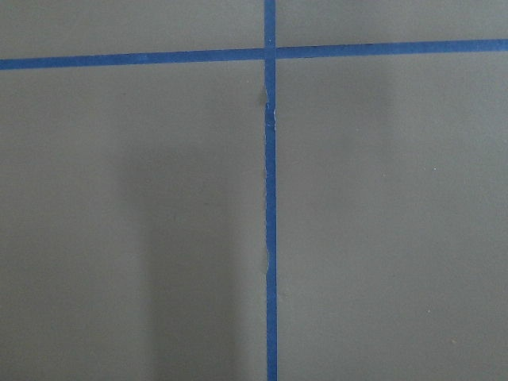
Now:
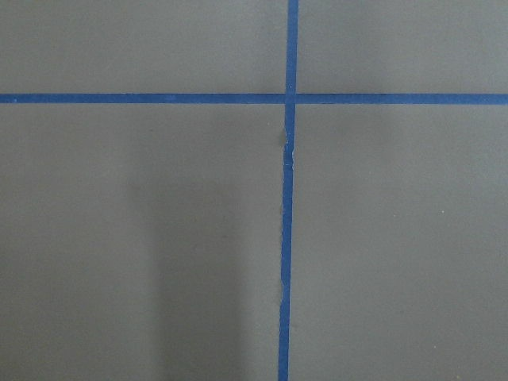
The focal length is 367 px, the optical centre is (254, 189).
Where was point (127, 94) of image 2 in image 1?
[96, 55]
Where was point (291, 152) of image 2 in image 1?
[273, 112]
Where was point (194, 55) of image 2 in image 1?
[165, 10]
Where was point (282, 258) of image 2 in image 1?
[267, 224]
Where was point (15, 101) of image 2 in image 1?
out of view
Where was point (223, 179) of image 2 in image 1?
[202, 143]
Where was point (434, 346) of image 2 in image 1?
[429, 310]
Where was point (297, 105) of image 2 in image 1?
[277, 60]
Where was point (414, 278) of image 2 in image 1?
[406, 240]
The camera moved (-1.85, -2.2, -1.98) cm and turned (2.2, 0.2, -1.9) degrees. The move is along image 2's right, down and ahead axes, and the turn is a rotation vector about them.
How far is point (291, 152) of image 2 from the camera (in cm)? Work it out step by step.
Match in image 1: (273, 112)
Lens distortion: small
Without the rotation = (273, 112) rotated by (-2.2, -0.2, 1.9) degrees = (274, 127)
Parallax in y = 127 − 152 = -25 px
Pixels from centre = 127 − 189 = -62 px
Depth = (focal length × move down − pixels from centre × move ahead) / parallax = (367 × (-2.2) − (-62) × (-1.98)) / (-25) = (-807.4 − 122.76) / (-25) = -930.16 / (-25) = 37.2 cm
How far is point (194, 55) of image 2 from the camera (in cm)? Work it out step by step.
Match in image 1: (165, 10)
Lens distortion: small
Without the rotation = (165, 10) rotated by (-2.2, -0.2, 1.9) degrees = (171, 24)
Parallax in y = 24 − 55 = -31 px
Pixels from centre = 24 − 189 = -165 px
Depth = (focal length × move down − pixels from centre × move ahead) / parallax = (367 × (-2.2) − (-165) × (-1.98)) / (-31) = (-807.4 − 326.7) / (-31) = -1134.1 / (-31) = 36.6 cm
